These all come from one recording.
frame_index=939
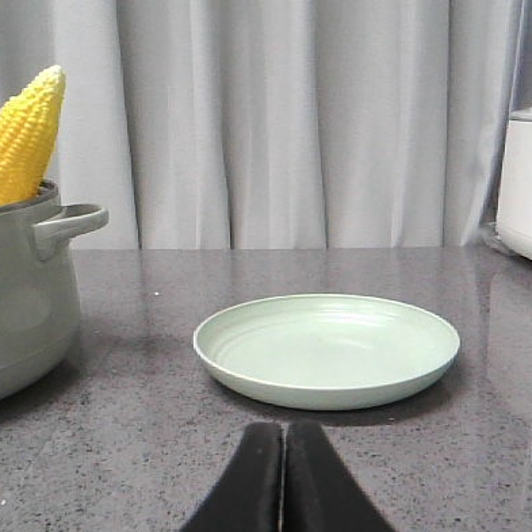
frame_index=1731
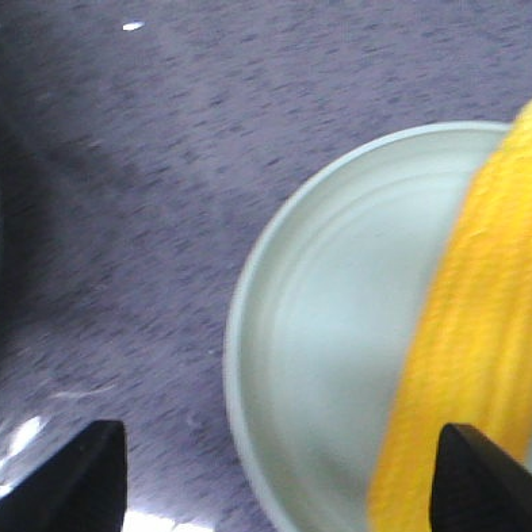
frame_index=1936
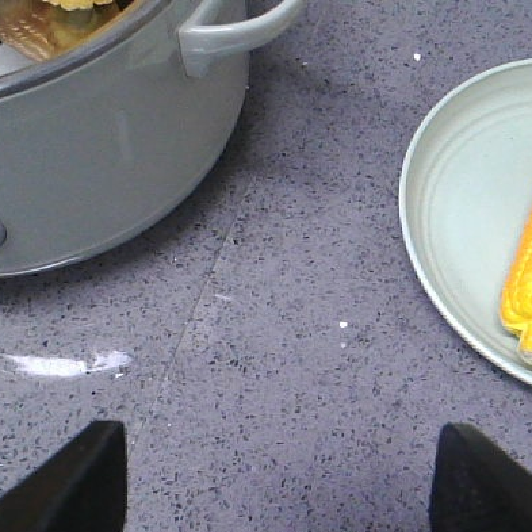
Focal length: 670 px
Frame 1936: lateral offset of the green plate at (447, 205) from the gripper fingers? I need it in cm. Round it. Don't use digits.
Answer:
right nine centimetres
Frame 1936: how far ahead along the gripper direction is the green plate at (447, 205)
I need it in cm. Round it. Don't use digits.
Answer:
twenty-five centimetres
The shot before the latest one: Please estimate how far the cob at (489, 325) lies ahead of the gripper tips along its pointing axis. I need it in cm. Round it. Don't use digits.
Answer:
eleven centimetres
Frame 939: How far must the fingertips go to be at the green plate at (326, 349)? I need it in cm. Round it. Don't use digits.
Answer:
forty-one centimetres
